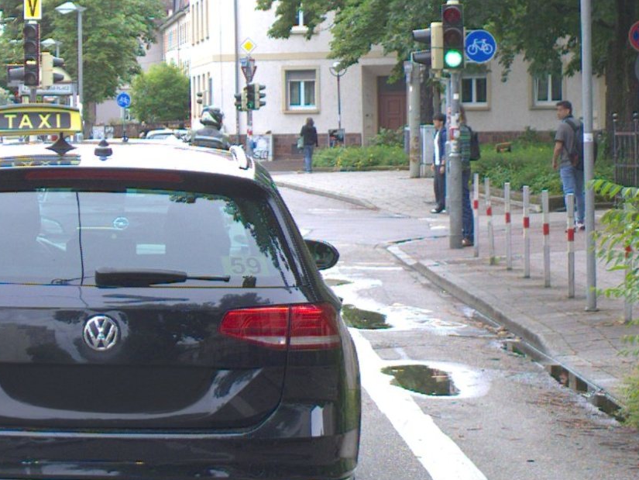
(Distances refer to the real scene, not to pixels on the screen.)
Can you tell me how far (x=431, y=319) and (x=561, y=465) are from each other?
31.5ft

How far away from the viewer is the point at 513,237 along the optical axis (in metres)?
28.8

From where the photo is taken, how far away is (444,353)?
62.5 feet

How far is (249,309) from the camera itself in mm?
8135

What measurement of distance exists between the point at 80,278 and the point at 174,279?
0.29 meters

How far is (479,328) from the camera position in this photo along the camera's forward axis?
71.4 feet

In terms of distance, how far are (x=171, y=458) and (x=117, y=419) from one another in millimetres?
222

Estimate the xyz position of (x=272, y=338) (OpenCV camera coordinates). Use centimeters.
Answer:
(-15, 30, 819)

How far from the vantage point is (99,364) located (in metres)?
8.05

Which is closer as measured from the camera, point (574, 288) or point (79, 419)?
point (79, 419)

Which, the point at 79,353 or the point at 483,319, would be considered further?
the point at 483,319

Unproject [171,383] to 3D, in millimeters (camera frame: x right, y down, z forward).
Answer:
(-449, 432, 8046)

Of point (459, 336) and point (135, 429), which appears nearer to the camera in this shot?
point (135, 429)

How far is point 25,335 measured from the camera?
26.5ft

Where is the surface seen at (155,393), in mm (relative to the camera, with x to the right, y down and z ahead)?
(-503, 467, 8132)

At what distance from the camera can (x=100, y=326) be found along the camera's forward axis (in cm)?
812

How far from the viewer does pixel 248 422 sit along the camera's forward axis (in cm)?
812

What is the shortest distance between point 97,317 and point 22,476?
1.74 ft

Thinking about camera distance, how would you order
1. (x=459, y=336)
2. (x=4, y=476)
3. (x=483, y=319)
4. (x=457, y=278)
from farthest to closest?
(x=457, y=278) > (x=483, y=319) > (x=459, y=336) > (x=4, y=476)

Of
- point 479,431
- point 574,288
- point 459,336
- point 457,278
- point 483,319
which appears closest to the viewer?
point 479,431

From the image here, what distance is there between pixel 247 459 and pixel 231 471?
0.06 meters

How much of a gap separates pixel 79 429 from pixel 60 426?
7 cm

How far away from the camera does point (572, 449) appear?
44.2 ft
